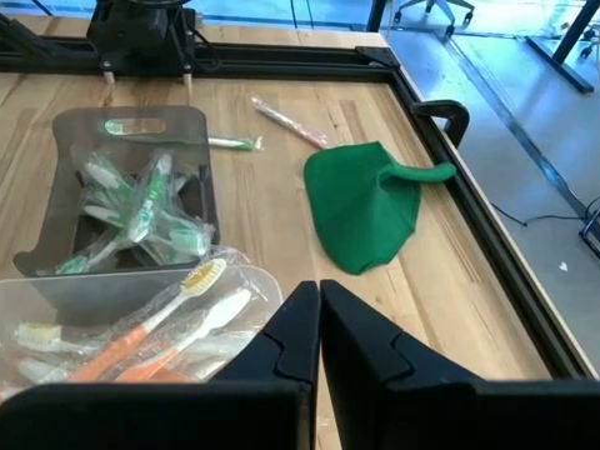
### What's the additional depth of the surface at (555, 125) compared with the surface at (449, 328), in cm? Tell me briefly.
Around 206.4cm deeper.

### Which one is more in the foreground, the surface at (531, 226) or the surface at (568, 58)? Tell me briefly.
That's the surface at (531, 226).

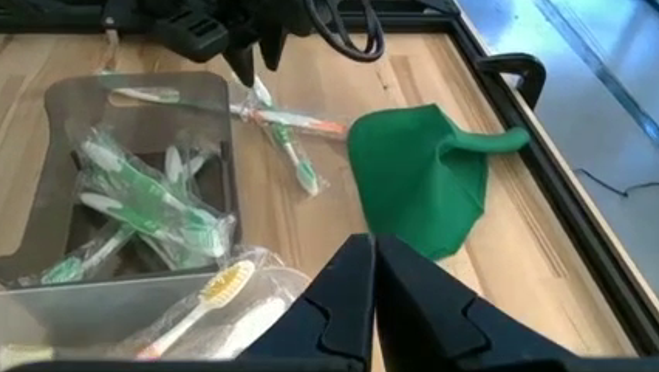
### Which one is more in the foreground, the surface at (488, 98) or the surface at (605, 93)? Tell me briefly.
That's the surface at (488, 98).

